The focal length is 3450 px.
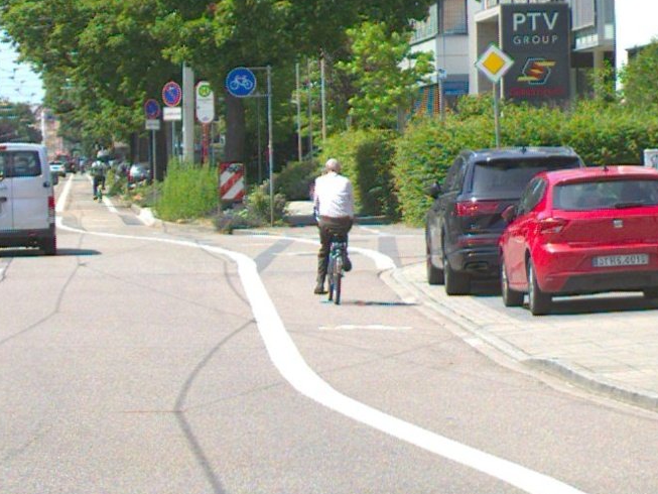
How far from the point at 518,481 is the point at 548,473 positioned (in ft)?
0.91

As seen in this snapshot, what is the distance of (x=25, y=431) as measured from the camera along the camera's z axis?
19.2 m

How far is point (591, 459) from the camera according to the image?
17.2m

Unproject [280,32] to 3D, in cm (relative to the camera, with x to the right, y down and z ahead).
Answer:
(-98, -433, 7024)

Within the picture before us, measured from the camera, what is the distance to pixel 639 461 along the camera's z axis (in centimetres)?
1696

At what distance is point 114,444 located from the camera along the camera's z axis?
18232 mm

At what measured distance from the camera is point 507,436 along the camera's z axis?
1870 centimetres

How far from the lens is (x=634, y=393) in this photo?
21.8m

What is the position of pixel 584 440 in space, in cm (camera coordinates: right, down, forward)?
(136, 102, 1838)

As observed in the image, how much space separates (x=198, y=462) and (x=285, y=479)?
0.94m

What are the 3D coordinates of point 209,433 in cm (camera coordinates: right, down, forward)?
(-66, 101, 1889)

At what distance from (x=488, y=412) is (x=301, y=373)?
3.70 metres

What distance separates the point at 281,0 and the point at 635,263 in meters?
36.0

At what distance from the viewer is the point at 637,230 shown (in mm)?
34116

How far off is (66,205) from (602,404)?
35103 mm

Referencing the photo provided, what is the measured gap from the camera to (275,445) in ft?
59.5

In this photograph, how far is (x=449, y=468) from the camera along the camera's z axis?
54.6ft
